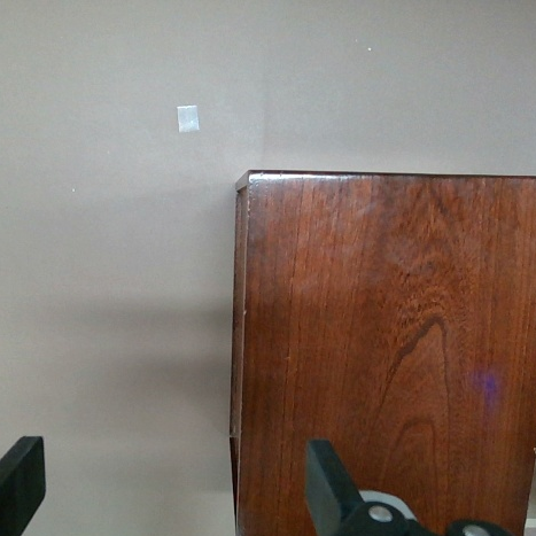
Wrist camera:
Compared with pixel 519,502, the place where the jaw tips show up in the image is higher.
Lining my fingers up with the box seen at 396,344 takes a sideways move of 0.168 m right.
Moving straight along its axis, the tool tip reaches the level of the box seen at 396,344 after 0.200 m.
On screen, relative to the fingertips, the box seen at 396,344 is higher.
